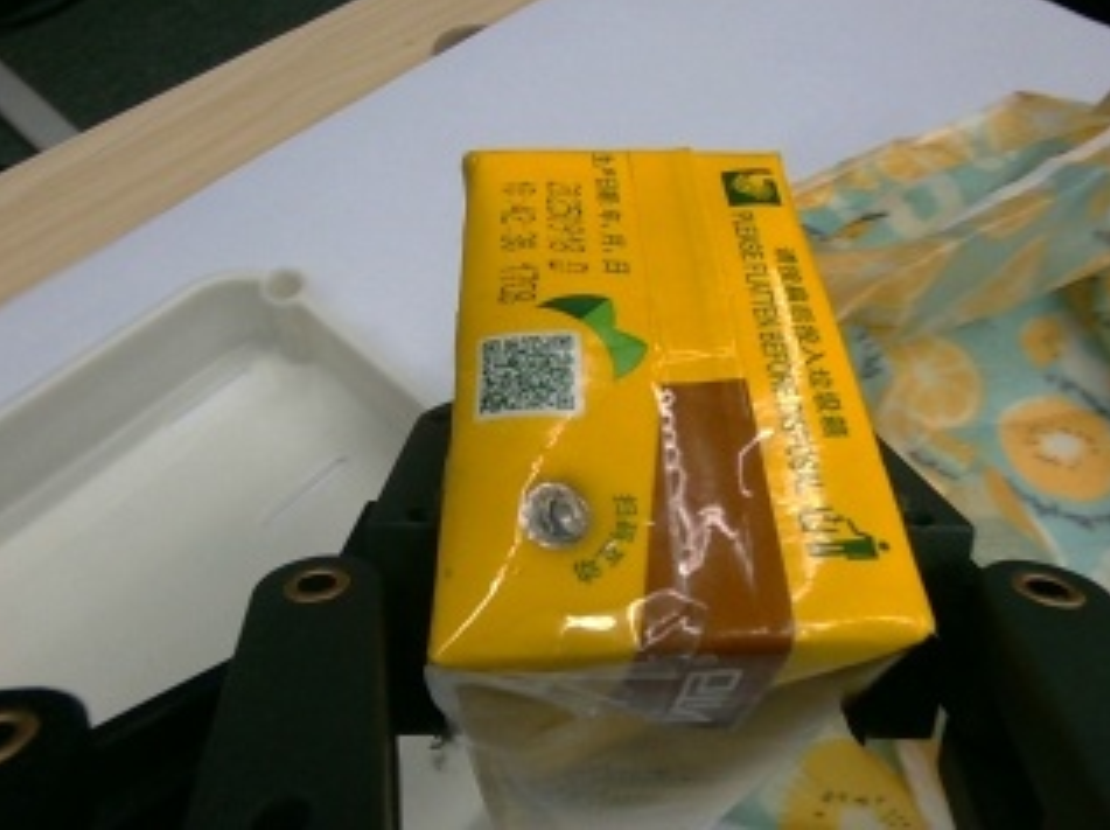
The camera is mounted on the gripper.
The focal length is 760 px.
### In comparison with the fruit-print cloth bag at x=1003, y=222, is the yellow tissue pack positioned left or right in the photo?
Left.

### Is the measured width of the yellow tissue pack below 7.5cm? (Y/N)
Y.

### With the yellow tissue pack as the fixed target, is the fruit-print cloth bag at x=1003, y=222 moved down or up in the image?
Down.

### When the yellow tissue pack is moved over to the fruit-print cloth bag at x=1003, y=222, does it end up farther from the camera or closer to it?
Farther.

